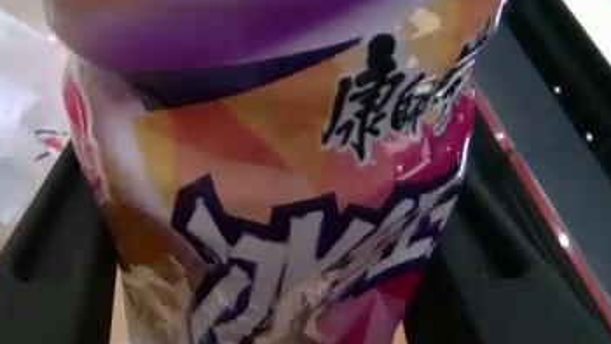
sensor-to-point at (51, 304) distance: 2.8 inches
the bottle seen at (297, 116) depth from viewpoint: 2.5 inches
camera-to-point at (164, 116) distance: 2.5 inches
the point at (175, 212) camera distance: 2.8 inches
